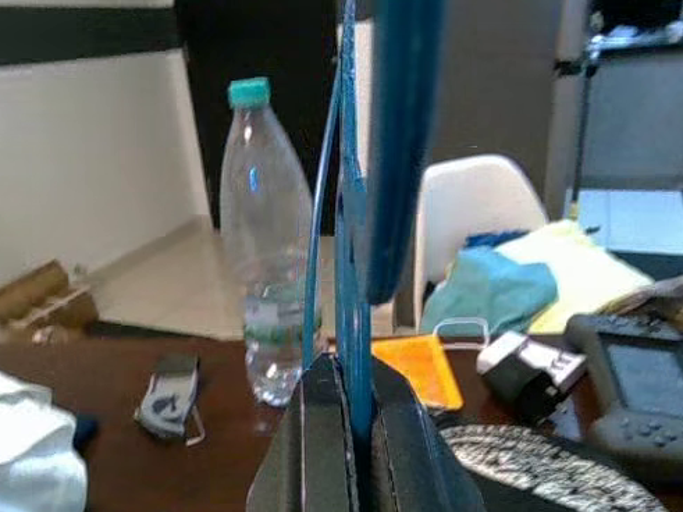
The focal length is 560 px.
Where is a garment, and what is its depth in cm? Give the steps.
Position in the image: (491, 288)
Endpoints: (437, 289), (555, 293)
Size in the image = sqrt((555 - 437)^2 + (293 - 289)^2) = 118 px
True size ≈ 19.4 cm
Distance = focal length * true size / size in the image = 560 * 19.4 / 118 = 92.1 cm
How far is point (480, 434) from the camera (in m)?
0.259
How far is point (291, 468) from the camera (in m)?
0.074
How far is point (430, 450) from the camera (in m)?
0.075
